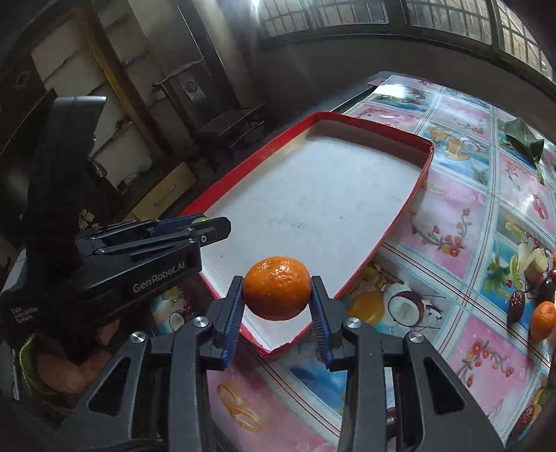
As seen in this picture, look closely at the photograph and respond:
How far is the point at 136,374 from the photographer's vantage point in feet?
0.15

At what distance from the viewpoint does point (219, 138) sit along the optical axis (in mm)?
1185

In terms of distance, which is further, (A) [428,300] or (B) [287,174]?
(B) [287,174]

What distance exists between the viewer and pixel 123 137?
1.36 meters

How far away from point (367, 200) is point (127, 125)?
1954 millimetres

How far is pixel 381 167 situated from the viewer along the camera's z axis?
0.24 meters

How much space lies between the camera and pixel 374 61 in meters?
0.89

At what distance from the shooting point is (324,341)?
0.243 ft

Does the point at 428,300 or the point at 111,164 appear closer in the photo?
the point at 428,300

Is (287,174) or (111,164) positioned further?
(111,164)

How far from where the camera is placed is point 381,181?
0.22m

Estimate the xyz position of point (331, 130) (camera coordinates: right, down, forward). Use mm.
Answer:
(89, -157, 305)

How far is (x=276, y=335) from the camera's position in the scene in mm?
159

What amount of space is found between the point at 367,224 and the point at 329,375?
142 mm

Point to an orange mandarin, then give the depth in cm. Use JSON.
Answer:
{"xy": [277, 288], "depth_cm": 10.2}

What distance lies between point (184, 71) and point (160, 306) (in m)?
1.61

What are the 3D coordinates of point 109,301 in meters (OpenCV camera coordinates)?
(-0.069, 0.030, 0.065)

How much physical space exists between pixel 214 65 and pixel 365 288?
1810mm
